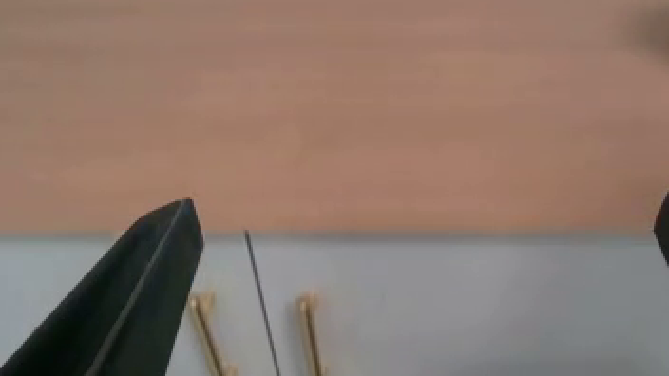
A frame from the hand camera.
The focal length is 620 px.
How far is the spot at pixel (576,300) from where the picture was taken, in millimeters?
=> 440 mm.
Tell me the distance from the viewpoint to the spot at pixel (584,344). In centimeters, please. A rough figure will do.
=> 48 cm.
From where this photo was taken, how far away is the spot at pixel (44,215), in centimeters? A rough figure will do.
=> 42 cm.
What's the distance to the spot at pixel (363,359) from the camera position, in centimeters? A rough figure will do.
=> 50 cm.
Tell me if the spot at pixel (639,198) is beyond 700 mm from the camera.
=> No.
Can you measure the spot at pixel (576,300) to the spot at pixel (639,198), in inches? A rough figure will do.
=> 4 in.
